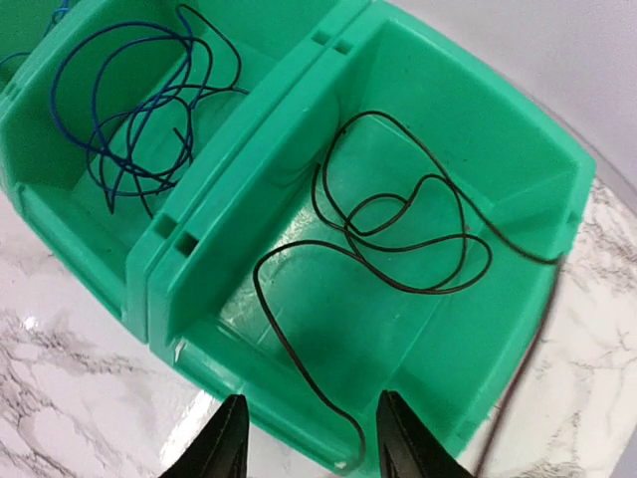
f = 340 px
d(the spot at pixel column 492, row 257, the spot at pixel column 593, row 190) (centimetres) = 13.7
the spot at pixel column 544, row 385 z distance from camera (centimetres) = 17.3
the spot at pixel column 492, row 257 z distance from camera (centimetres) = 15.0
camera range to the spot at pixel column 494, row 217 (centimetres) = 17.4
